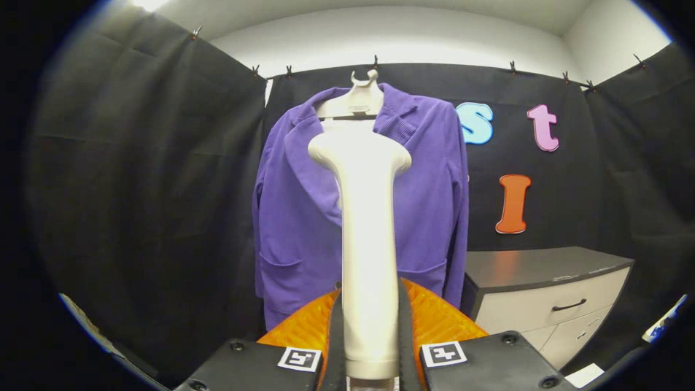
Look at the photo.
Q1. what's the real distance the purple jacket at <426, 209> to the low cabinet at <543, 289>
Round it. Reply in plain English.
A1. About 33 centimetres apart.

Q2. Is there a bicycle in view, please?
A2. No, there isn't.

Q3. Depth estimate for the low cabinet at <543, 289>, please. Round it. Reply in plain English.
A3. Roughly 33 centimetres from the viewpoint.

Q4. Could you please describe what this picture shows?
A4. A wrist or gripper camera with a pale handle-like object in front of it faces a purple garment on a white hanger, with black curtains, colourful letters and a low cabinet around it.

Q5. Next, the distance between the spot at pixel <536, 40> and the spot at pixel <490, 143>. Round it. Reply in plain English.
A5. Around 163 centimetres.

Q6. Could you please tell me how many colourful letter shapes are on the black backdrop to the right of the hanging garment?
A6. There are three letter shapes there.

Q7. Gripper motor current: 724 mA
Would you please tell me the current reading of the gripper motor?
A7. 724 mA

